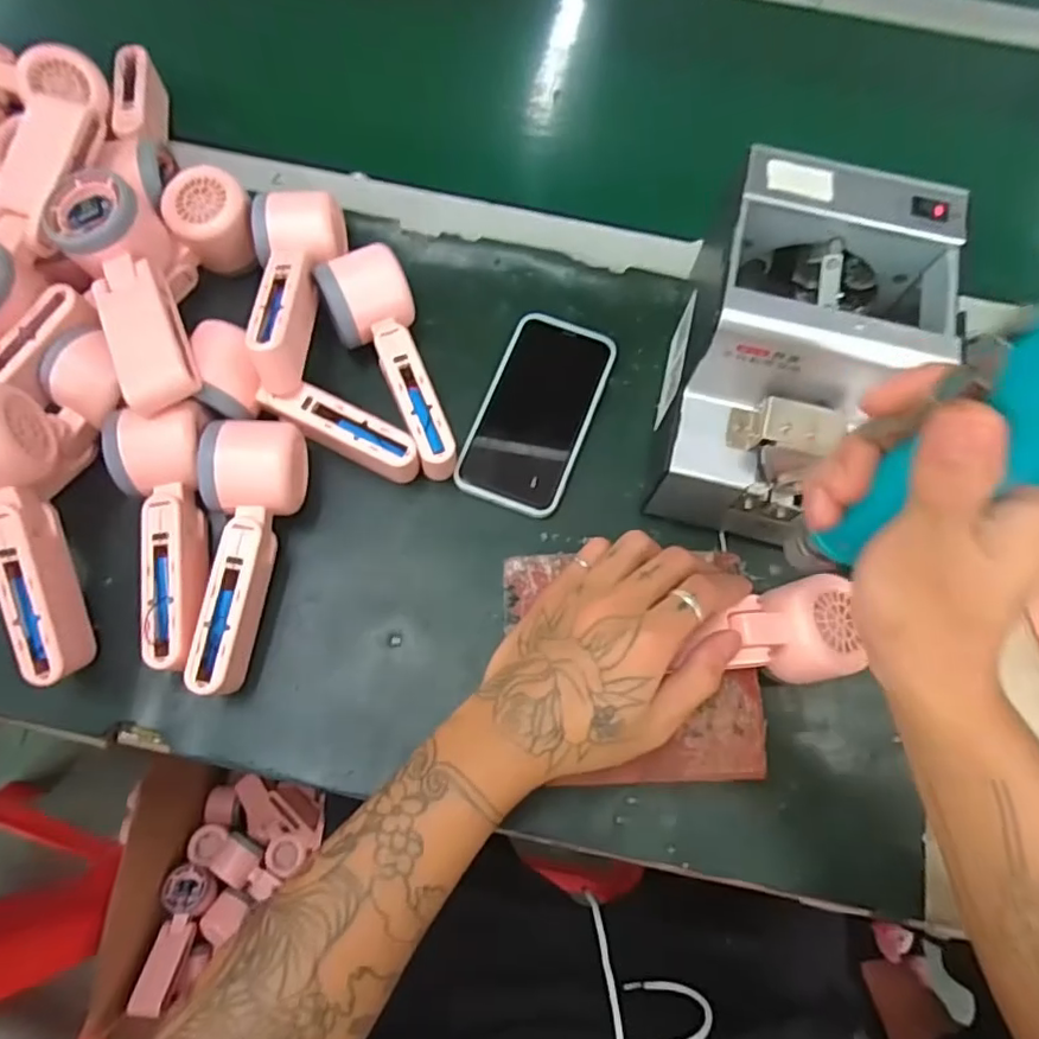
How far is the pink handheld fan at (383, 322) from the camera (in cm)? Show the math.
Edge pixels: (350, 251), (442, 481)
Real span across the view ≈ 16.6 cm
Apparent span = √((442 − 350)² + (481 − 251)²) = 248 px
Focal length ≈ 670 px
Distance from the camera = focal length × real span / apparent span = 670 × 16.6 / 248 = 44.8 cm
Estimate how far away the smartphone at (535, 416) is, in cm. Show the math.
Edge pixels: (570, 323), (497, 505)
Real span across the view ≈ 13.8 cm
Apparent span = √((570 − 497)² + (505 − 323)²) = 196 px
Distance from the camera = focal length × real span / apparent span = 670 × 13.8 / 196 = 47.2 cm
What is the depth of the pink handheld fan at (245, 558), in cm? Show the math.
Edge pixels: (255, 421), (238, 691)
Real span across the view ≈ 16.3 cm
Apparent span = √((255 − 238)² + (691 − 421)²) = 271 px
Distance from the camera = focal length × real span / apparent span = 670 × 16.3 / 271 = 40.3 cm
